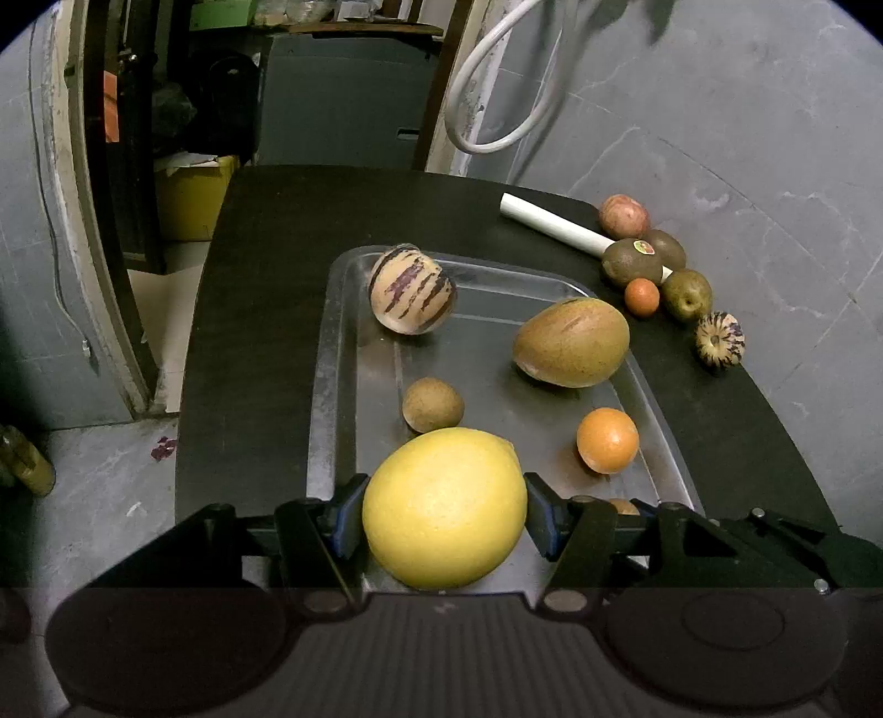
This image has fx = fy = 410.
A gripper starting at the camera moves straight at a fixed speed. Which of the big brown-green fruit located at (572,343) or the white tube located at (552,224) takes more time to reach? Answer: the white tube
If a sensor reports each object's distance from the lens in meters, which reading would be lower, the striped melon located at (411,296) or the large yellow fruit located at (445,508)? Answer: the large yellow fruit
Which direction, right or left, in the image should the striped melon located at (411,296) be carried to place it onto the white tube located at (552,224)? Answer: right
